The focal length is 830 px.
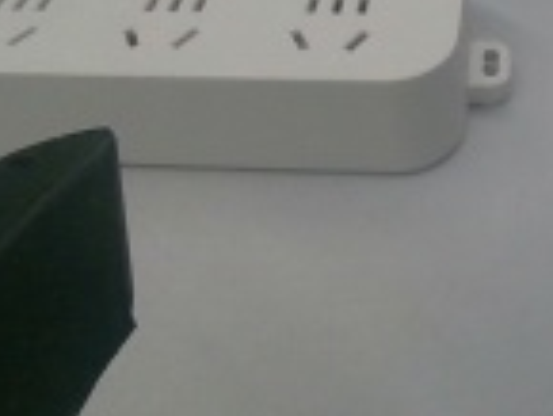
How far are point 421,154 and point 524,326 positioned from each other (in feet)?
0.16

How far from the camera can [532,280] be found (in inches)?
7.06

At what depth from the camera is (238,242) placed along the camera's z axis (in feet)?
0.66

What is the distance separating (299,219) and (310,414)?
49mm

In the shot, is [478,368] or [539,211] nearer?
[478,368]

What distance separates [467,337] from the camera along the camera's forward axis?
173mm

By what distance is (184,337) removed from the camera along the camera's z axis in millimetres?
186

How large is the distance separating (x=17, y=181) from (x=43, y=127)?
0.440ft

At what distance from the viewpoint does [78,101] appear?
0.21 metres

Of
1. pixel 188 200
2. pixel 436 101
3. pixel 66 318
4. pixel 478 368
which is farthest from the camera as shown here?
pixel 188 200

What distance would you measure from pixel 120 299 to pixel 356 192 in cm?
11.4

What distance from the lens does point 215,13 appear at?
0.21 metres

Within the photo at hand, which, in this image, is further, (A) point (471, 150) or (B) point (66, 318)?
(A) point (471, 150)

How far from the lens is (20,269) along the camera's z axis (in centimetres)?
7.8

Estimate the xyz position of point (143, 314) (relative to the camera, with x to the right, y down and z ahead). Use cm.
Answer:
(-2.8, 2.3, 19.1)

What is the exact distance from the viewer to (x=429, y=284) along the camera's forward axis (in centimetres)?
18.3

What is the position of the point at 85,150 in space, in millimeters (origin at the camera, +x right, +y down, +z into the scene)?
(-19, -6, 91)

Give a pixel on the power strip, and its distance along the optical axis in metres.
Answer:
[93, 47], 0.205 metres
